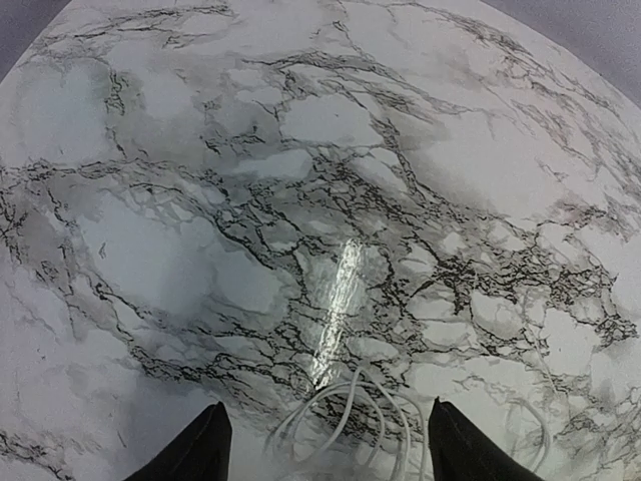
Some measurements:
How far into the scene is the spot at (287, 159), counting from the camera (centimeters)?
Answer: 17.5 centimeters, roughly.
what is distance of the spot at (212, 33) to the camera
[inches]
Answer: The depth is 7.7 inches.
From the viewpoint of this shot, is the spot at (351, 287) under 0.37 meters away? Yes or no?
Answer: yes
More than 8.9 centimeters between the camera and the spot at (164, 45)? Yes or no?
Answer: yes
